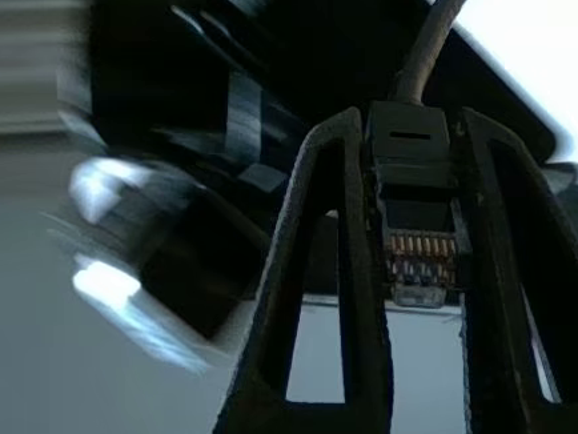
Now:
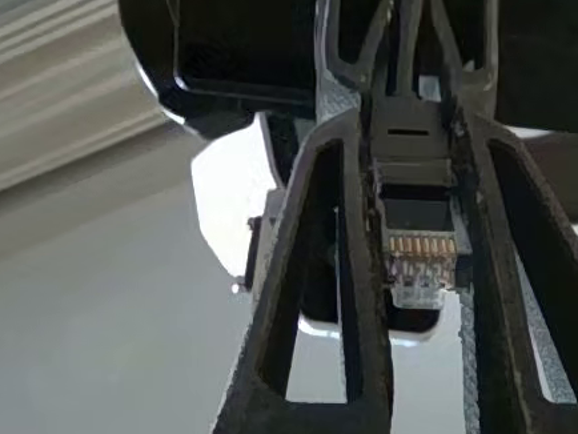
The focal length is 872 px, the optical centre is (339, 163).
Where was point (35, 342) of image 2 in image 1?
out of view
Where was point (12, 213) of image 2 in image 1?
out of view
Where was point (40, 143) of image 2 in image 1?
out of view
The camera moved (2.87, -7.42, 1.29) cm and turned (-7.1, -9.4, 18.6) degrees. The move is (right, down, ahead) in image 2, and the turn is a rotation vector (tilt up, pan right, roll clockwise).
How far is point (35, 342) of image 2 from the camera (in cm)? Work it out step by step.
In image 1: out of view, so can't triangulate
Depth ~ 250.8 cm
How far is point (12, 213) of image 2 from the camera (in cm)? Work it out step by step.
In image 1: out of view, so can't triangulate
Depth ~ 279.3 cm
